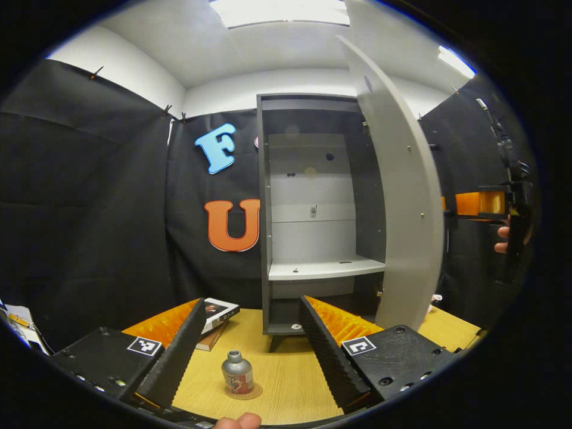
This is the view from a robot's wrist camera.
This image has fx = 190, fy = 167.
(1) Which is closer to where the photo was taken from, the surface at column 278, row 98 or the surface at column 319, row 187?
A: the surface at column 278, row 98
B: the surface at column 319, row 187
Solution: A
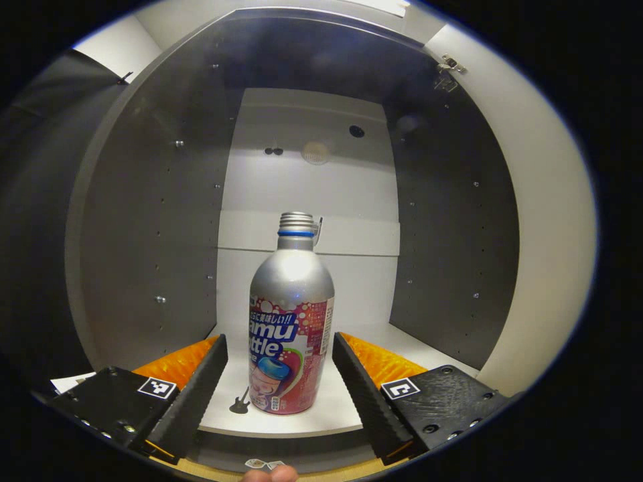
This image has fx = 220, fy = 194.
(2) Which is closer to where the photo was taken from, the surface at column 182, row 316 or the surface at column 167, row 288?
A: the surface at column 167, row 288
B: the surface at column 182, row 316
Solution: A
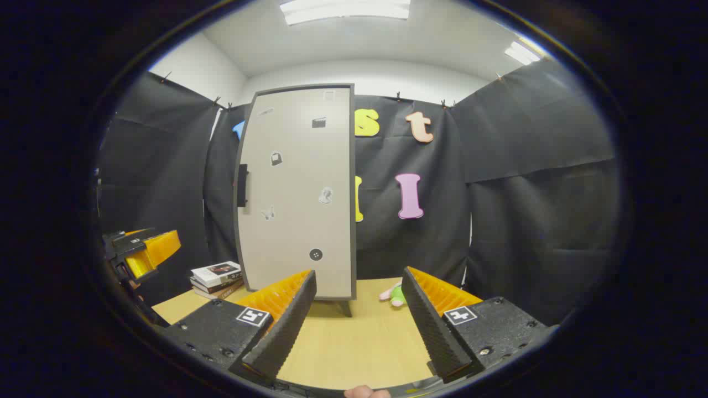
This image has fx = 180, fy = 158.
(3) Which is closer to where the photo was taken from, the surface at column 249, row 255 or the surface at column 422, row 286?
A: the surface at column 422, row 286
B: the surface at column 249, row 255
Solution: A
